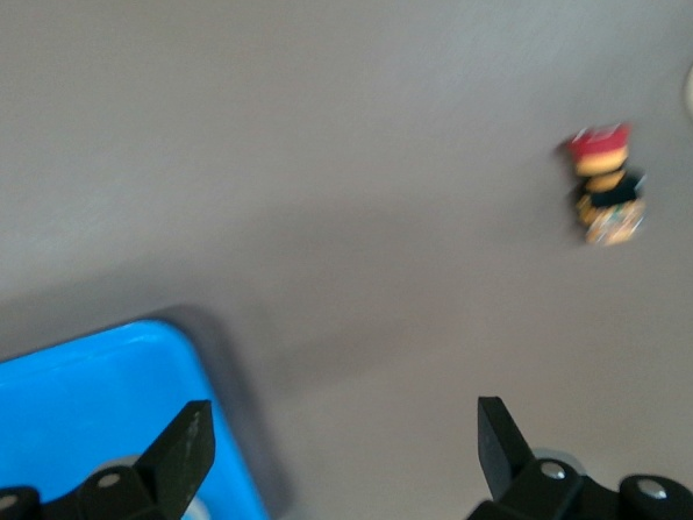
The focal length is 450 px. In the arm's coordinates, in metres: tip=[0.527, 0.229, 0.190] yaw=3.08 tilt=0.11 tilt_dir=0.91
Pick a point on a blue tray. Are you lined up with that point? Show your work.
Blue tray: at (88, 400)
Going straight down, the gripper lands at: (373, 267)
Gap right in the image ≈ -0.245 m
Gap up in the image ≈ -0.117 m
Image right, in the arm's axes = (cos(yaw), sin(yaw)) = (cos(3.08), sin(3.08)) = (-0.998, 0.062)
Image up, in the arm's axes = (-sin(yaw), cos(yaw)) = (-0.062, -0.998)
Move = gap right × image right + gap up × image up = -0.245 × (-0.998, 0.062) + (-0.117) × (-0.062, -0.998) = (0.252, 0.102) m
New position = tip + move = (0.527, 0.229) + (0.252, 0.102) = (0.779, 0.331) m
Length of the move = √(0.252² + 0.102²) = 0.272 m
Lined up (within 0.02 m)? 0.272 ≥ 0.02, so no
